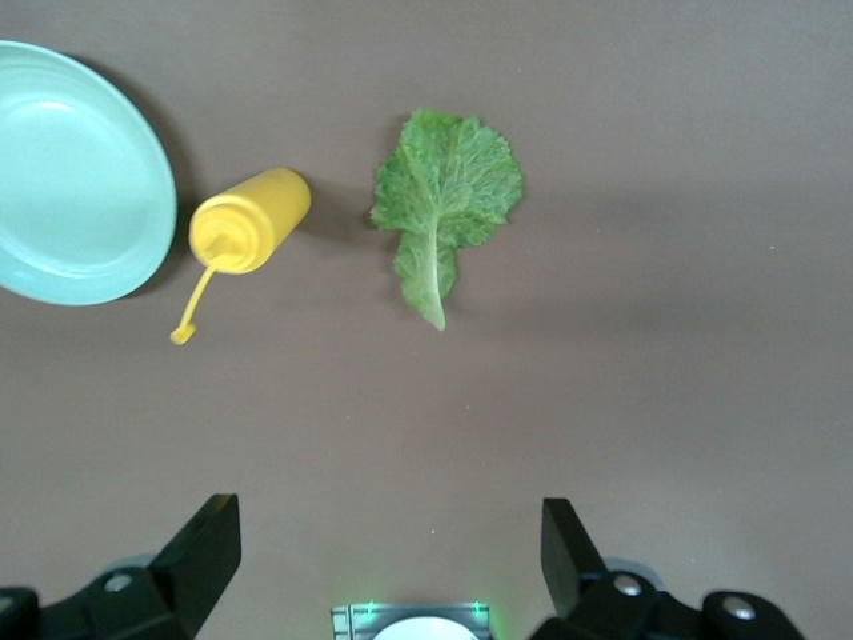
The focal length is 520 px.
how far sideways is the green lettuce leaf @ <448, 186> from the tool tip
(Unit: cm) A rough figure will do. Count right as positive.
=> 3
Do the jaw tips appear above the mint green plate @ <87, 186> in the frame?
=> no
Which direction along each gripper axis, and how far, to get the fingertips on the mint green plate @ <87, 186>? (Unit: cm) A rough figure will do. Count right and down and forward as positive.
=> (-27, -14, 27)
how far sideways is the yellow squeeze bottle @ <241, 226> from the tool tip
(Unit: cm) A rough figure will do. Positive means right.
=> -9
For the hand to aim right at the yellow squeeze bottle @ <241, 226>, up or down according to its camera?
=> up
